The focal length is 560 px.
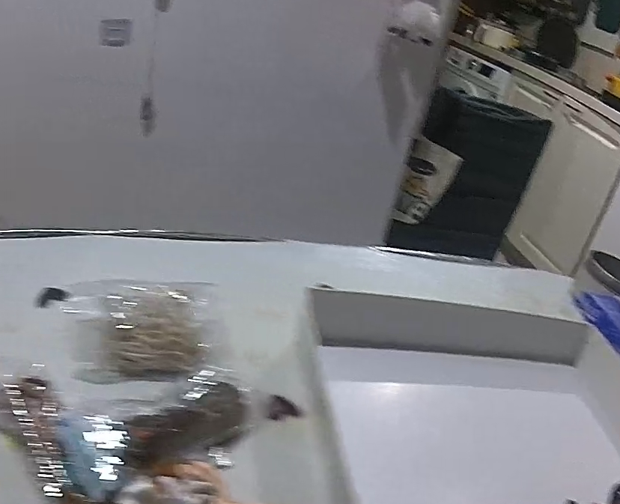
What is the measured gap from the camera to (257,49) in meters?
1.081

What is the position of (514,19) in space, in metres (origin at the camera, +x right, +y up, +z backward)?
(1.250, 1.512, -3.103)

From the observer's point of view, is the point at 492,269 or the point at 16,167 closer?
the point at 492,269

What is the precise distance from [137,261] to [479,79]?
2670 mm

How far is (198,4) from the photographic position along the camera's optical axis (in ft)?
3.298

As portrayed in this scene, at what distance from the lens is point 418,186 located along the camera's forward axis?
1.388 metres

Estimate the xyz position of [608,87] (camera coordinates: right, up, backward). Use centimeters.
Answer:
(118.4, 73.7, -196.9)

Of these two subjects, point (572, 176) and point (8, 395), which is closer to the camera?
point (8, 395)

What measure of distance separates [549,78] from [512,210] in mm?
1151

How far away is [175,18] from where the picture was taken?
1.010 metres

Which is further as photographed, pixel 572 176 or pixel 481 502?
pixel 572 176

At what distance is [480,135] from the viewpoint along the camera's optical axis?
1.347 metres

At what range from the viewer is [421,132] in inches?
53.39

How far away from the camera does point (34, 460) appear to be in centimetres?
28.5

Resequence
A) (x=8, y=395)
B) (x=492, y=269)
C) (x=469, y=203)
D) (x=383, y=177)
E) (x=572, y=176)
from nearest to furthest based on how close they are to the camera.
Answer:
(x=8, y=395), (x=492, y=269), (x=383, y=177), (x=469, y=203), (x=572, y=176)

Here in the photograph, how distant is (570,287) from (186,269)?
509 millimetres

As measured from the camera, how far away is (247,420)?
37.7 centimetres

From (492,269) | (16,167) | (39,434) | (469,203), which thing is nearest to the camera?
(39,434)

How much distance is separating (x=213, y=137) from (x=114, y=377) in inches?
33.19

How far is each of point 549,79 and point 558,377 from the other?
2.170 meters

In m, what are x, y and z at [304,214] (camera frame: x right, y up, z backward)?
(-0.012, 0.088, -1.301)

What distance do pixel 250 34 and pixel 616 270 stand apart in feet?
2.577

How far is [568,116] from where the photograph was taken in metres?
2.174
